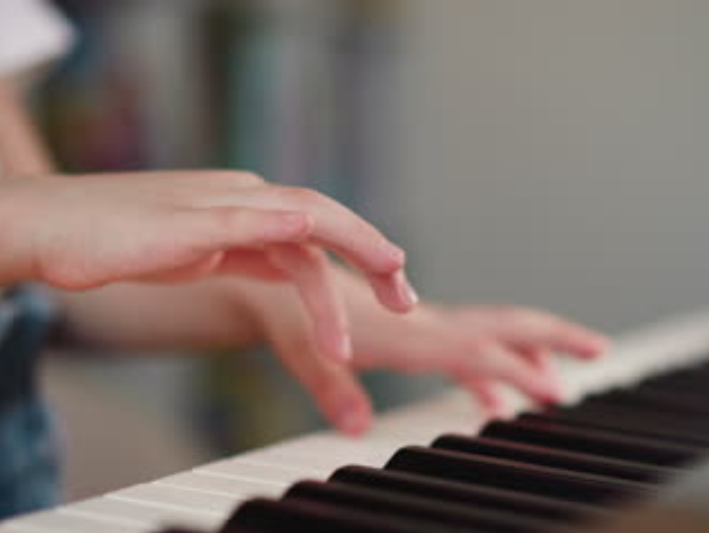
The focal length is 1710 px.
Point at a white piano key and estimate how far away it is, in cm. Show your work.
Pixel: (146, 513)
Edge pixels: (59, 509), (222, 520)
Size in the image = sqrt((222 - 59)**2 + (520 - 509)**2) = 163 px
True size ~ 5.0 cm
Depth = focal length * true size / size in the image = 1710 * 5.0 / 163 = 52.5 cm
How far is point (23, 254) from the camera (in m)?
0.578
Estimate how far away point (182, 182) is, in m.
0.597
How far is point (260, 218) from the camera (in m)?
0.568
